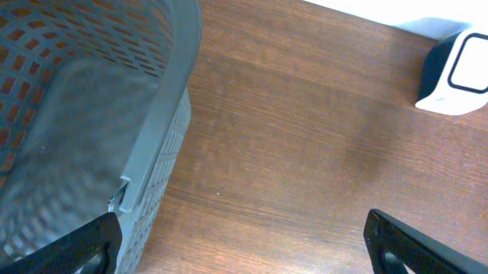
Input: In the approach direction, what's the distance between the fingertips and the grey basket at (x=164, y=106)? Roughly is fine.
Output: 8cm.
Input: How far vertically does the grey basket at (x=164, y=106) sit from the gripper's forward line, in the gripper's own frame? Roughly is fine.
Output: Up 2cm.
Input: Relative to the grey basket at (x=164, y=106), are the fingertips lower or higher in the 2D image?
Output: Lower.
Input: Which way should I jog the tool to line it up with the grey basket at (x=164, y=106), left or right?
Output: Left.
